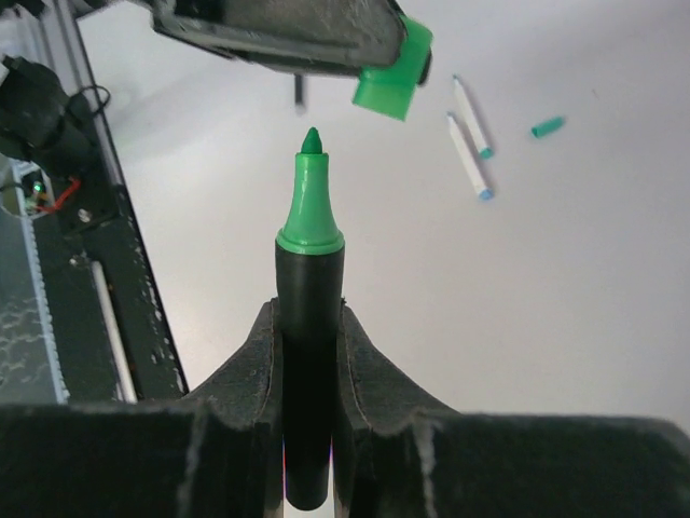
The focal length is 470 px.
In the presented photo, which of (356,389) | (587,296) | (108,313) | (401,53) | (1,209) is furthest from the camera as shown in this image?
(1,209)

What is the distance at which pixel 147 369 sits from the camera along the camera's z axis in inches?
18.19

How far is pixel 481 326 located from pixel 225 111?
384 millimetres

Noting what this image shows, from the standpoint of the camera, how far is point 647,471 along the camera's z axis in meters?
0.033

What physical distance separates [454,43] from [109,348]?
0.521 m

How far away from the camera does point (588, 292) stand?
449mm

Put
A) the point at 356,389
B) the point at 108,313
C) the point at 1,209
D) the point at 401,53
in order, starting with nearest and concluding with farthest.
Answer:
1. the point at 356,389
2. the point at 401,53
3. the point at 108,313
4. the point at 1,209

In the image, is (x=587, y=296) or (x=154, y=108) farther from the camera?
(x=154, y=108)

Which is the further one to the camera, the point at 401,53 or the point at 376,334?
the point at 376,334

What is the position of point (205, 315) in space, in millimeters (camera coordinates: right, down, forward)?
(-146, 59, 477)

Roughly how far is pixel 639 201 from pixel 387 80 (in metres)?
0.425

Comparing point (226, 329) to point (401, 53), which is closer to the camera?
point (401, 53)

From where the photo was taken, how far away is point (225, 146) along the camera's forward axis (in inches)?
21.41

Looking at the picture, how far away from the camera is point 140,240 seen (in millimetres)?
518

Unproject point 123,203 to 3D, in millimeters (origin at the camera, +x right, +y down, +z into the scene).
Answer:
(-260, -65, 529)

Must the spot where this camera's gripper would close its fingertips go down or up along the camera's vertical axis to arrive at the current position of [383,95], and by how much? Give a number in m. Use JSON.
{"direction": "up", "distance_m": 0.071}

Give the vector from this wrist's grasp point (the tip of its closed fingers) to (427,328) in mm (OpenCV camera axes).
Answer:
(89, 50, 303)

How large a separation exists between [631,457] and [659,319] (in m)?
0.483

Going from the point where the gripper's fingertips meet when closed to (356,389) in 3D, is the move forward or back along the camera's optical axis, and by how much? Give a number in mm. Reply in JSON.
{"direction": "back", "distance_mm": 68}

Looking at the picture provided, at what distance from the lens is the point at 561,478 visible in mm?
32

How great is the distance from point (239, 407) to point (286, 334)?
4.0cm

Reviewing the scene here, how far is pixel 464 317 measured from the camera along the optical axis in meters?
0.452

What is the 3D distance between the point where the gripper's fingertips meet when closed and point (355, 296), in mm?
321

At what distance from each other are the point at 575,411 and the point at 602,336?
0.242ft

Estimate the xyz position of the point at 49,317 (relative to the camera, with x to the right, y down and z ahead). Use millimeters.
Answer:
(-325, 64, 488)

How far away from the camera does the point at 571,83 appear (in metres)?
0.526

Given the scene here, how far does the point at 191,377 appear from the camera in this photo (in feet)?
1.499
